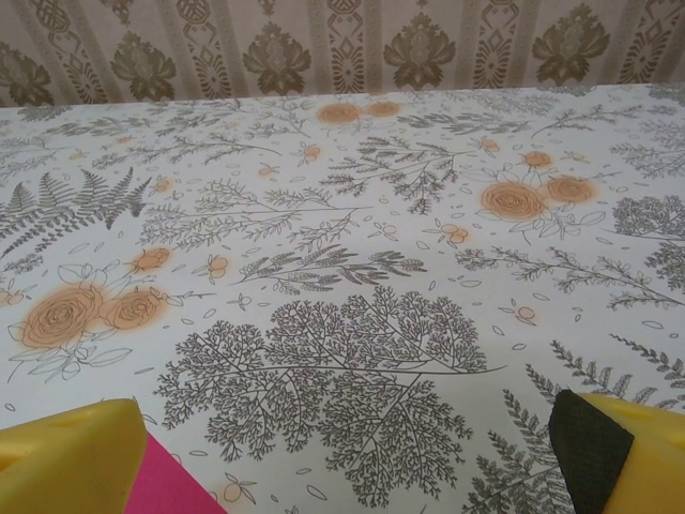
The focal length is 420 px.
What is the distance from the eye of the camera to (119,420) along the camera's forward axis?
8.3 cm

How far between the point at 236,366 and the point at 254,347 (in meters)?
0.01

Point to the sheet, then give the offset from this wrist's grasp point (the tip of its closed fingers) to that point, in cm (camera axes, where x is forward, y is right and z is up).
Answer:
(171, 487), offset (7.2, -7.1, -5.7)

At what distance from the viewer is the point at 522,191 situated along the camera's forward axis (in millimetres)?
282

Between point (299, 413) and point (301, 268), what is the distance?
88mm

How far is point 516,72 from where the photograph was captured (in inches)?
15.93

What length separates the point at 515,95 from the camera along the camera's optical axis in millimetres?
379

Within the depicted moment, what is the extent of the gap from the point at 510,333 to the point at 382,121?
225 millimetres

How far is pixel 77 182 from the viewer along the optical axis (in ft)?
1.08

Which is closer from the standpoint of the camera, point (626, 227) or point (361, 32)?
point (626, 227)

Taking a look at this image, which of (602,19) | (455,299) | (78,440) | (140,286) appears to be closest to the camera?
(78,440)

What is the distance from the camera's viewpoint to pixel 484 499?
156mm

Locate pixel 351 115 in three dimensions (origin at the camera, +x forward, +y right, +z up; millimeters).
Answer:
(374, 5, 127)

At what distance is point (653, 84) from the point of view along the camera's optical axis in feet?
1.24

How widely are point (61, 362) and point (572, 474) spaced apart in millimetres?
230

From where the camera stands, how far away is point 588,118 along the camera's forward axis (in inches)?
13.50

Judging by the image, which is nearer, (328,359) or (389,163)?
(328,359)

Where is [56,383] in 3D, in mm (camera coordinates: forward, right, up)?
(203, -142, -62)
